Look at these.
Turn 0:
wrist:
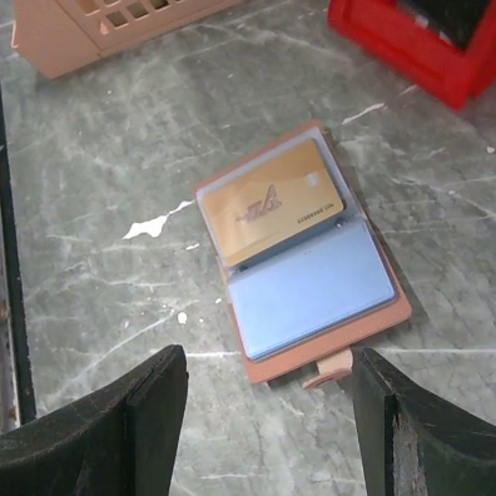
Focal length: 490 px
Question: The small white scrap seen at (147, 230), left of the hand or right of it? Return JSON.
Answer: {"value": "left"}

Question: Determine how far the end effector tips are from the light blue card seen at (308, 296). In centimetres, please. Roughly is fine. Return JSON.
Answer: {"value_cm": 15}

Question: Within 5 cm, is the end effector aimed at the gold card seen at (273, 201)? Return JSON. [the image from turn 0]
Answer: {"value": false}

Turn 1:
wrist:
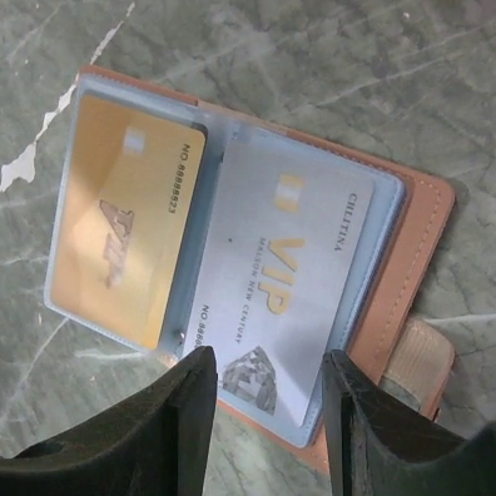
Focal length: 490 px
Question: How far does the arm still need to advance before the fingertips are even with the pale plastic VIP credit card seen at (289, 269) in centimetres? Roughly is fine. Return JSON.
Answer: {"value_cm": 3}

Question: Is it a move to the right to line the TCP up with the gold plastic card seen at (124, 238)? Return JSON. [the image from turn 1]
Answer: {"value": false}

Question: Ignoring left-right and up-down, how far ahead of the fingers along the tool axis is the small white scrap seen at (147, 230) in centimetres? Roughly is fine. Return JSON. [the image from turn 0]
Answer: {"value_cm": 20}

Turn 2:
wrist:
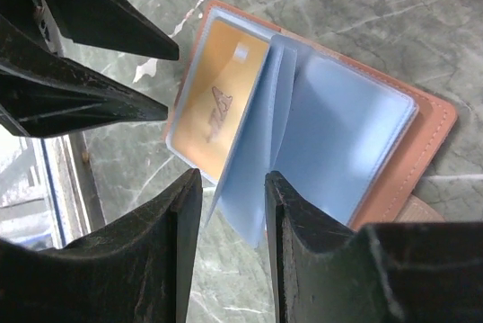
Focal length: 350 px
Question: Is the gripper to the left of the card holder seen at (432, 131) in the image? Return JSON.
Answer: {"value": true}

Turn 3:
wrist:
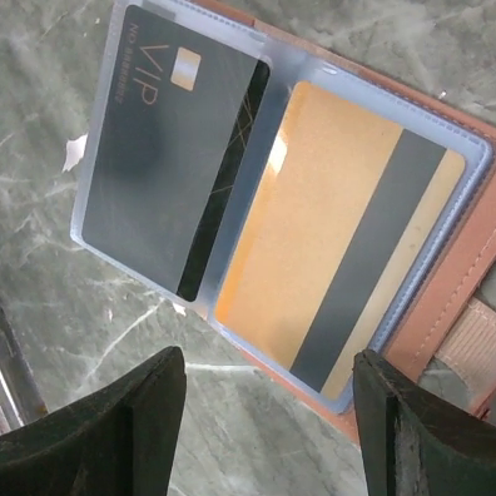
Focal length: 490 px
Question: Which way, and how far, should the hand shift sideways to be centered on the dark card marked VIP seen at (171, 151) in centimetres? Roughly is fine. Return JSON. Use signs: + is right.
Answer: {"right_cm": -4}

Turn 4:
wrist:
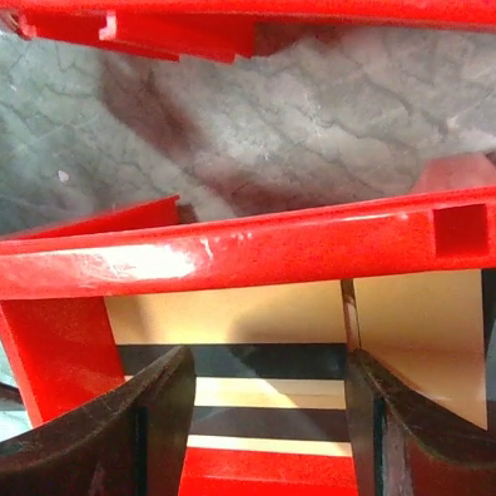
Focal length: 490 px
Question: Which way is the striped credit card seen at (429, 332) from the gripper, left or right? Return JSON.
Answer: {"value": "right"}

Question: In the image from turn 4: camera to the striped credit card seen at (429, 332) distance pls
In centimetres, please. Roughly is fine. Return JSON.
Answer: {"value_cm": 15}

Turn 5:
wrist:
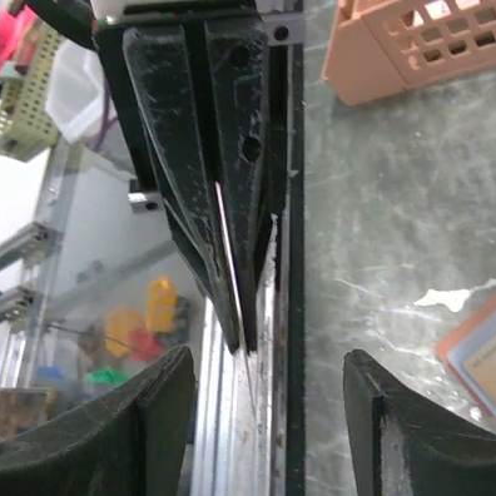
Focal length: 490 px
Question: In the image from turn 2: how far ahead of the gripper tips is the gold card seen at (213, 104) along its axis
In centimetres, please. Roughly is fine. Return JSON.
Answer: {"value_cm": 6}

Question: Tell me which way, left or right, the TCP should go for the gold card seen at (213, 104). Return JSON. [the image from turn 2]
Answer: {"value": "left"}

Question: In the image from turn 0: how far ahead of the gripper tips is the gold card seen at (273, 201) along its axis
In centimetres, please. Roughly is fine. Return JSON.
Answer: {"value_cm": 17}

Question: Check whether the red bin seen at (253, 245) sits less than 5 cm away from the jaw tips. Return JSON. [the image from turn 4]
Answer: {"value": false}

